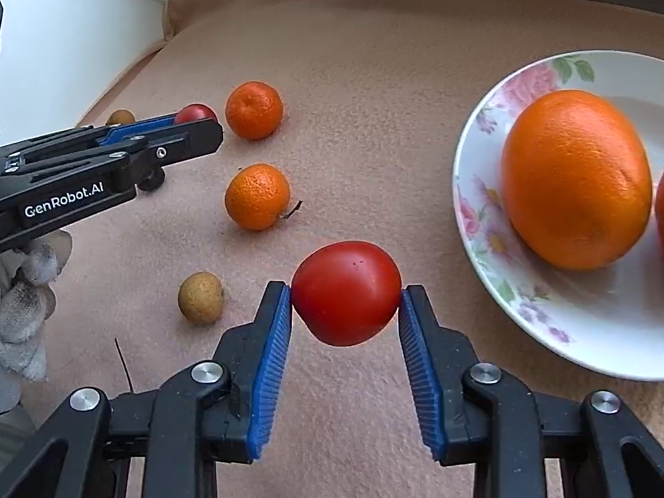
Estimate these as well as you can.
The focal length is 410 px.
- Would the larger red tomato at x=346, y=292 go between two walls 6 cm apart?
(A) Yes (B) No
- A
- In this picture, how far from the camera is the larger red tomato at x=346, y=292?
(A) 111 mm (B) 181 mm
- A
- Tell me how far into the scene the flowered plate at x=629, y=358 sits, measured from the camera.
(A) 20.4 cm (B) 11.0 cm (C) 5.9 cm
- B
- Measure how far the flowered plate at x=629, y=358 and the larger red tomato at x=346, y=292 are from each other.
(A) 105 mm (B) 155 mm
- A
